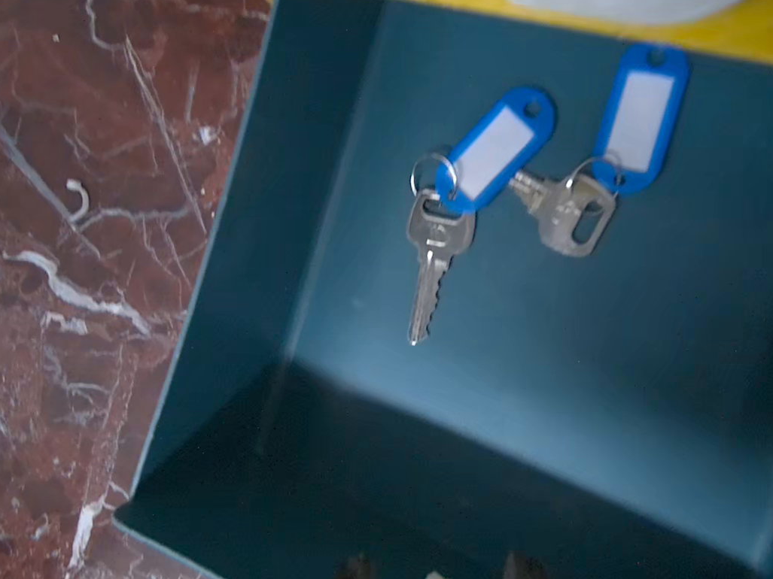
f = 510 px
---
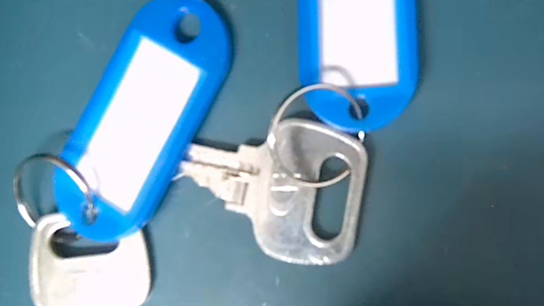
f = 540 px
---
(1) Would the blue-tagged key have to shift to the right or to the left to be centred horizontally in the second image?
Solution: right
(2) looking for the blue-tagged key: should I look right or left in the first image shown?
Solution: right
